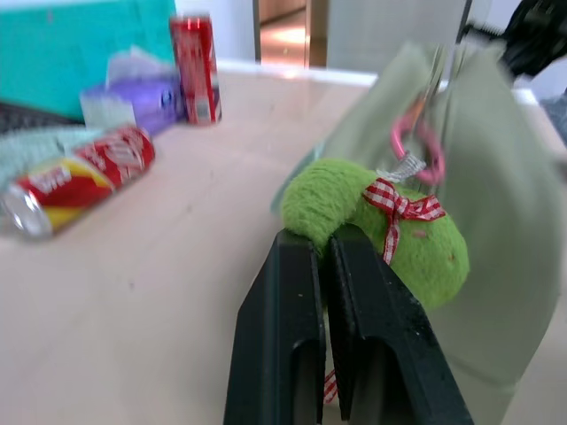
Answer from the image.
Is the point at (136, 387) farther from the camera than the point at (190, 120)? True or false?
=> False.
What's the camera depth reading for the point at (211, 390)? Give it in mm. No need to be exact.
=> Roughly 198 millimetres.
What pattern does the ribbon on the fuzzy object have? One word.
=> Checkered
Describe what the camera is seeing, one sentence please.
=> A black gripper is at a fuzzy green plush item with a small bow, next to a pale grey-green bag on a light tabletop, with two red cans and some other items behind.
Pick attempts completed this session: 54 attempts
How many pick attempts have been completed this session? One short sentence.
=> 54 attempts have been completed this session.
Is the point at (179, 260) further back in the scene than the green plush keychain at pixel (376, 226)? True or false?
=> True.
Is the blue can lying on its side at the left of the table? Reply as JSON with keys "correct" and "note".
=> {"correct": false, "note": "The can lying on its side at the left is red and yellow, not blue."}
